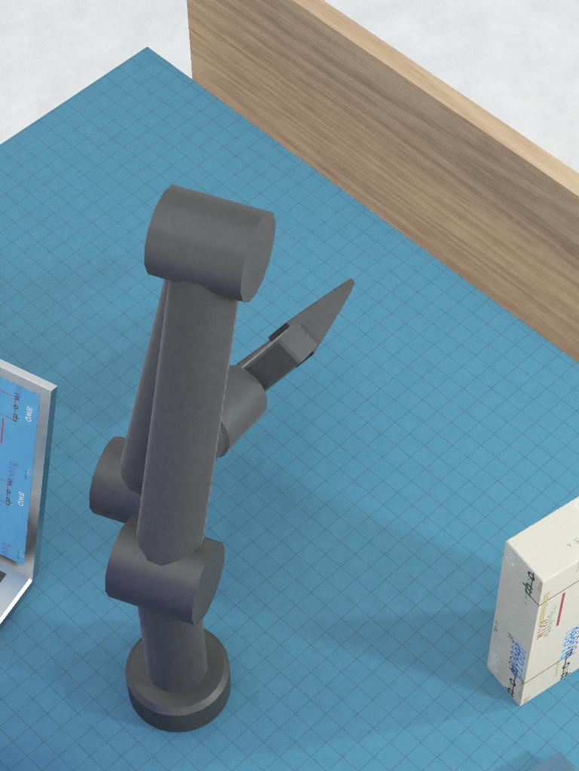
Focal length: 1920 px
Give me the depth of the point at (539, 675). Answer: The depth at the point at (539, 675) is 140 centimetres.
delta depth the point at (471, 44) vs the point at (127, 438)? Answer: In this image, the point at (471, 44) is behind the point at (127, 438) by roughly 166 centimetres.
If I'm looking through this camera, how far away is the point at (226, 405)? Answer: Seen from the camera, the point at (226, 405) lies at a depth of 142 centimetres.
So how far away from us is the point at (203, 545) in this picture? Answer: Relative to the camera, the point at (203, 545) sits at a depth of 128 centimetres.
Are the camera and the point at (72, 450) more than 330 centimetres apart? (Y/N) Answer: N
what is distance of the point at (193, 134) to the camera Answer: Judging by eye, the point at (193, 134) is 178 centimetres from the camera.
